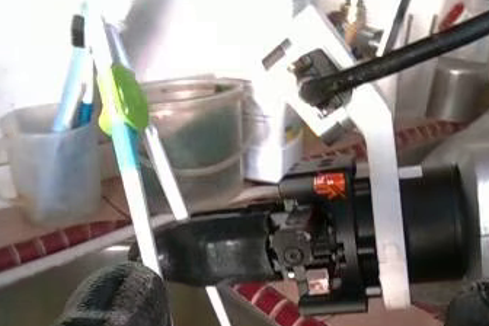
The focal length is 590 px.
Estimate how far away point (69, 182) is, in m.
0.443
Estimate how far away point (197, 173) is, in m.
0.449
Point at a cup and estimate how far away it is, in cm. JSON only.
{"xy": [54, 163], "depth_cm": 43.1}
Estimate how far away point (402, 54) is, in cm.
17.4
